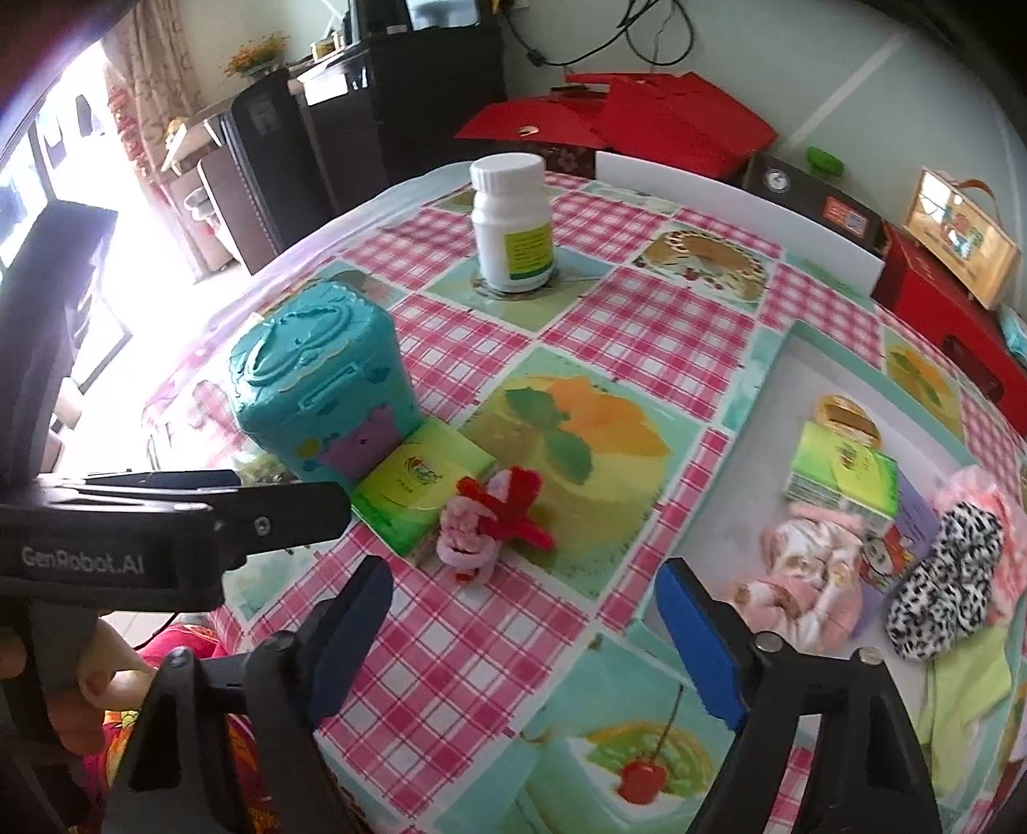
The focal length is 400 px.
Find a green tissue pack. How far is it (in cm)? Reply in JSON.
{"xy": [421, 491], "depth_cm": 17.3}
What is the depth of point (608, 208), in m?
0.356
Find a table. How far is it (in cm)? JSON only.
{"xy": [488, 642], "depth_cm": 15.5}
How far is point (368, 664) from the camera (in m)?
0.149
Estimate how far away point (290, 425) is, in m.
0.135
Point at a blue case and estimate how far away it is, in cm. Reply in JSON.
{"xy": [321, 392], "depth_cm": 13.7}
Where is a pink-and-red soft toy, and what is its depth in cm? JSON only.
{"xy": [488, 523], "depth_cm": 16.1}
